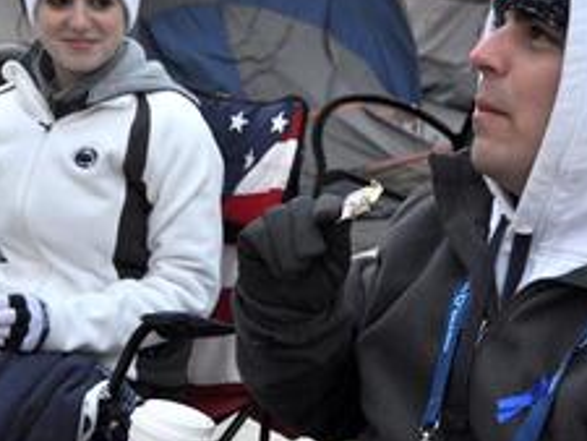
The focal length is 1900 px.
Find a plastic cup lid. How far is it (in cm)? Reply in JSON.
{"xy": [173, 418], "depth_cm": 213.0}
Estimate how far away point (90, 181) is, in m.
2.688
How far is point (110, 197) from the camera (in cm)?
269.4
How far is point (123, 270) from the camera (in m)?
2.723
